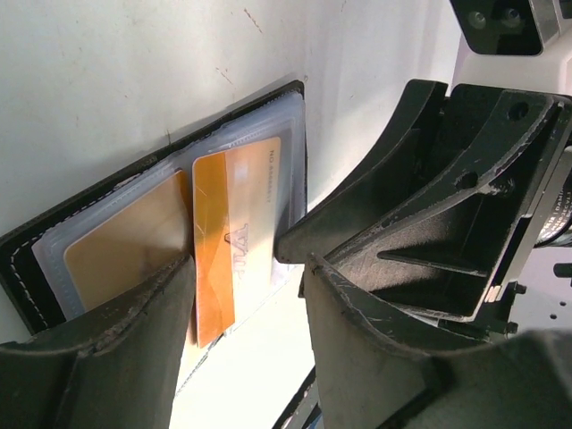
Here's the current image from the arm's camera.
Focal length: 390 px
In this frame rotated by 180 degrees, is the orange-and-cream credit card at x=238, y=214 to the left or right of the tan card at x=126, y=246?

Left

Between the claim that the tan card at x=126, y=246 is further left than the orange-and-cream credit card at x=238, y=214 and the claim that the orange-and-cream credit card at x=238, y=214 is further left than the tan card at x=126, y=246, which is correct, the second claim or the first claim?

The first claim

